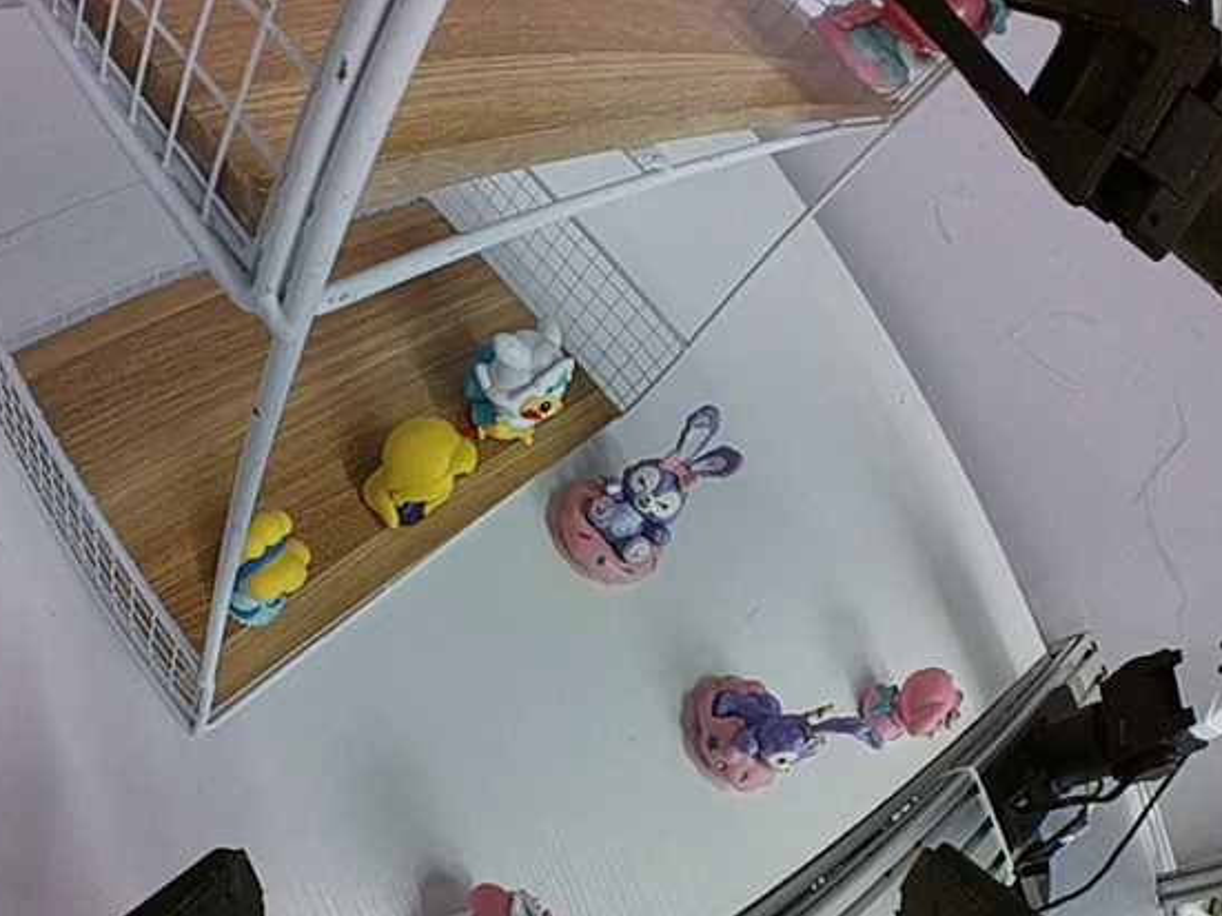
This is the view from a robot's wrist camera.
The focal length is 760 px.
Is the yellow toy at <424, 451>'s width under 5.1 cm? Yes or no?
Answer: yes
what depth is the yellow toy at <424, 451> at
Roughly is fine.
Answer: around 12 in
